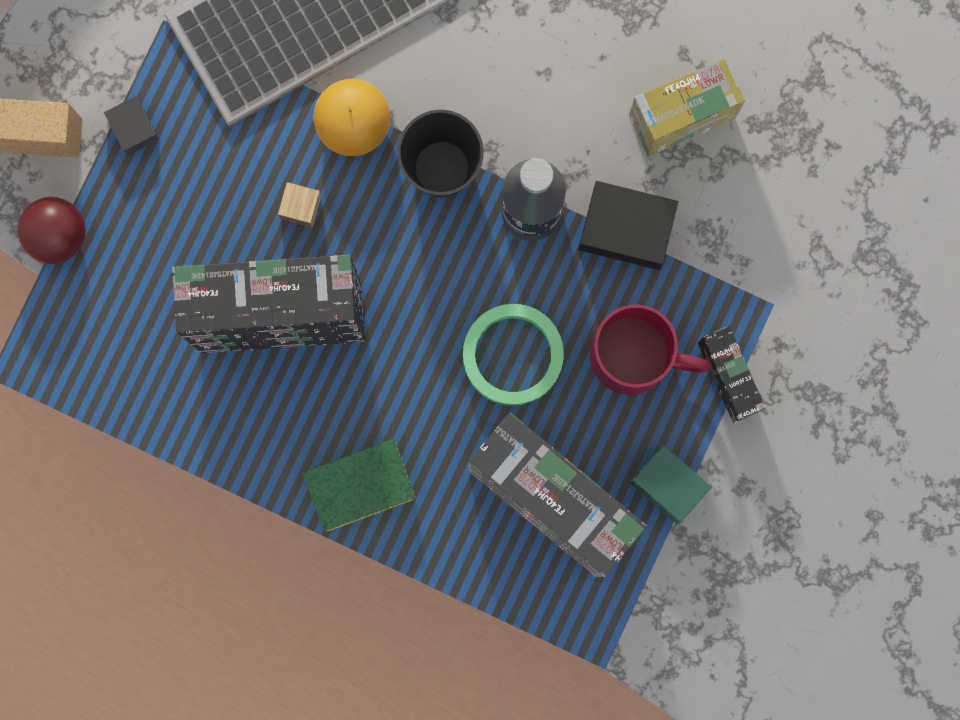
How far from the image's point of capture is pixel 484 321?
246.8cm

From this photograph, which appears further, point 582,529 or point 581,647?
point 581,647

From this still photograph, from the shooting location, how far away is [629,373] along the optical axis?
8.149 ft

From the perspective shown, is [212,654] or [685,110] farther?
[212,654]

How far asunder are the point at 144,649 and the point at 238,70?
90.0 centimetres

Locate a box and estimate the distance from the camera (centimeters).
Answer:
[555, 496], 227.4 centimeters

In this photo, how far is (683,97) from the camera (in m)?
2.416

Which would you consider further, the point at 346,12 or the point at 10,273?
the point at 10,273

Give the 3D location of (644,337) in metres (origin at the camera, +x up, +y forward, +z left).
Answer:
(0.022, 2.487, -0.164)

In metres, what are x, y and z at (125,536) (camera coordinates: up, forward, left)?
(-0.220, 3.108, 0.442)

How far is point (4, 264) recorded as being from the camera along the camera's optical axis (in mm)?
3137

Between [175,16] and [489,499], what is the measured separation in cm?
57.8

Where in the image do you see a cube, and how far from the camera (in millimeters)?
[299,204], 2469 millimeters

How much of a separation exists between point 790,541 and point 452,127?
52.9 centimetres

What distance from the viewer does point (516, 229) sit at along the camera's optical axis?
2.449 metres

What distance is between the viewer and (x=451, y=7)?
8.269 ft

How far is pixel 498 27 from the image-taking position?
251.8 centimetres

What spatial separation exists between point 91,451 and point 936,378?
113.6 cm

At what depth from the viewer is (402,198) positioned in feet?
8.212
